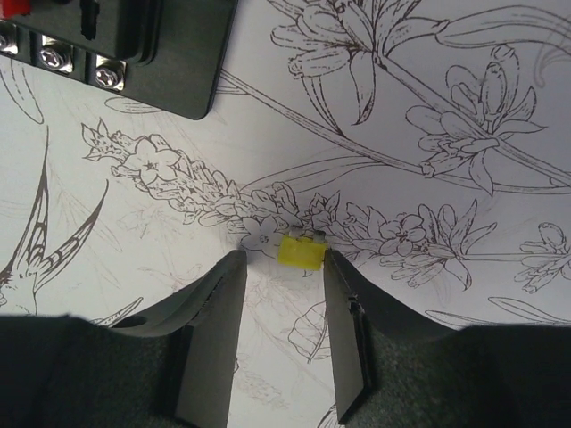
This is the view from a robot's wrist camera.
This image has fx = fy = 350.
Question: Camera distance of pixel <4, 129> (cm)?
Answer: 12.1 cm.

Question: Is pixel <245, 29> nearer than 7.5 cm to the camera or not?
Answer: No.

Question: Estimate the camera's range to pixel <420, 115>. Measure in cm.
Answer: 11.7 cm.

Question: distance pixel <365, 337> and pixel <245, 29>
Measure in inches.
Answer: 3.6 in.

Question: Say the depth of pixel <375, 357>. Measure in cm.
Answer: 6.9 cm.

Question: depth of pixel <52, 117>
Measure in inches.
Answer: 4.7 in.

